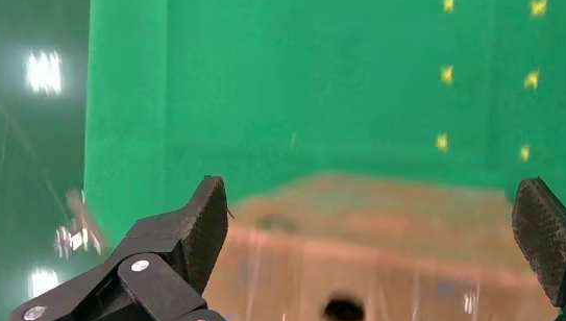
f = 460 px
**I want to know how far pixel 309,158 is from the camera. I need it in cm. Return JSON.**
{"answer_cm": 44.2}

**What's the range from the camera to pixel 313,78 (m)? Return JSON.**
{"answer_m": 0.440}

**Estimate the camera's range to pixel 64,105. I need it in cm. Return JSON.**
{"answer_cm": 50.3}

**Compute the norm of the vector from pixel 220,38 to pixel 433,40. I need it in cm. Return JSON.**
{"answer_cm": 20.7}

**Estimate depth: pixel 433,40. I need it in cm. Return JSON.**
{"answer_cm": 41.3}

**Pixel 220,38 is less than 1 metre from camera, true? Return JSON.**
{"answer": true}

